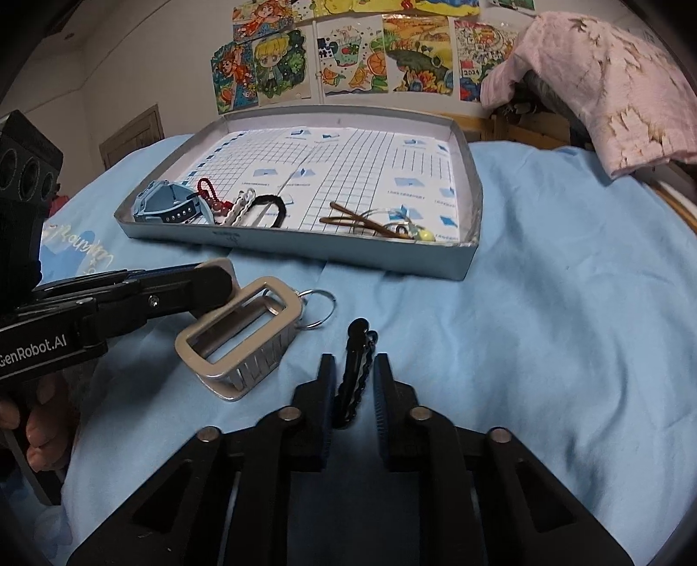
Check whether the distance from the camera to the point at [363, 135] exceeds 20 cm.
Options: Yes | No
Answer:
Yes
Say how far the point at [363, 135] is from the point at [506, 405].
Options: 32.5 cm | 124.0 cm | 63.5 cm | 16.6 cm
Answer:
32.5 cm
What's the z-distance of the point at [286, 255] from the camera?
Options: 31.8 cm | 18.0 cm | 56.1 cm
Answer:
18.0 cm
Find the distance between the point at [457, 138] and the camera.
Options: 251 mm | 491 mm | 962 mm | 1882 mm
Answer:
251 mm
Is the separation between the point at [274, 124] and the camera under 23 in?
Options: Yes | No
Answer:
Yes
